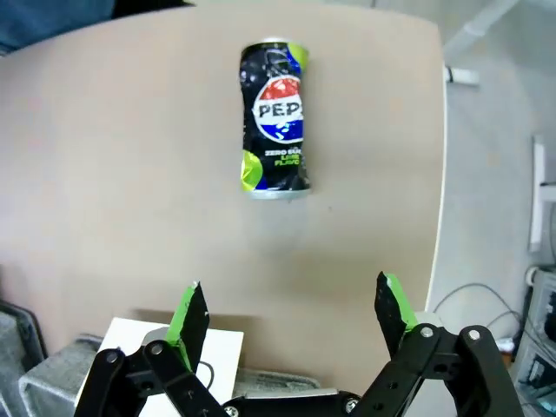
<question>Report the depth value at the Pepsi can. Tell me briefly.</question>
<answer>The Pepsi can sits about 207 mm away.</answer>
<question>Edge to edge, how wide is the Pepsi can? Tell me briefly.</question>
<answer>It measures about 42 mm.</answer>
